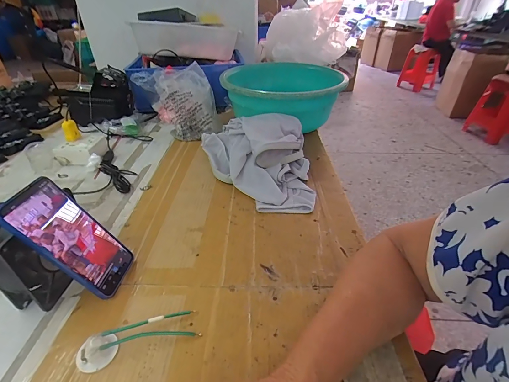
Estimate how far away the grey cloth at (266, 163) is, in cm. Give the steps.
Edge pixels: (209, 163), (309, 163)
Physical size ~ 21.9 cm
Size in the image = 309 - 209 = 100 px
Focal length ~ 270 px
Depth = focal length * physical size / size in the image = 270 * 21.9 / 100 = 59.1 cm
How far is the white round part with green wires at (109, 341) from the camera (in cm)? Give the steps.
Edge pixels: (77, 352), (194, 312)
Physical size ~ 14.3 cm
Size in the image = sqrt((194 - 77)**2 + (352 - 312)**2) = 124 px
Depth = focal length * physical size / size in the image = 270 * 14.3 / 124 = 31.1 cm
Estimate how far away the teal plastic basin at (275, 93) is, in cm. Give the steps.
Edge pixels: (219, 77), (333, 105)
Physical size ~ 35.4 cm
Size in the image = sqrt((333 - 219)**2 + (105 - 77)**2) = 117 px
Depth = focal length * physical size / size in the image = 270 * 35.4 / 117 = 81.7 cm
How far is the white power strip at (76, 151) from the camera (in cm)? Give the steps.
Edge pixels: (55, 157), (105, 138)
Physical size ~ 13.4 cm
Size in the image = sqrt((105 - 55)**2 + (157 - 138)**2) = 53 px
Depth = focal length * physical size / size in the image = 270 * 13.4 / 53 = 68.3 cm
